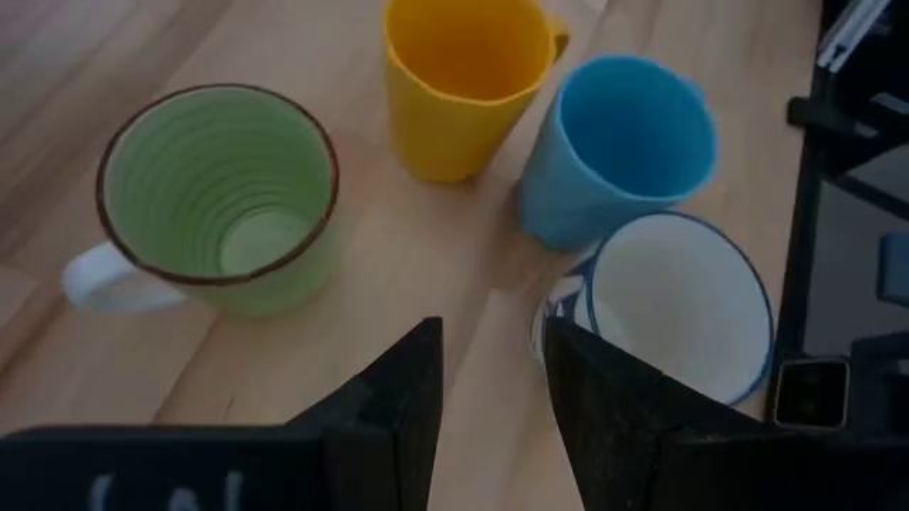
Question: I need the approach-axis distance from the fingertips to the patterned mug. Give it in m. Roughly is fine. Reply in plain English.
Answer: Only counting the approach direction, the patterned mug is forward of the fingertip plane by 0.09 m.

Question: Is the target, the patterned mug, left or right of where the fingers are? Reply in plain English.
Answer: In this image, the patterned mug sits on the gripper's right.

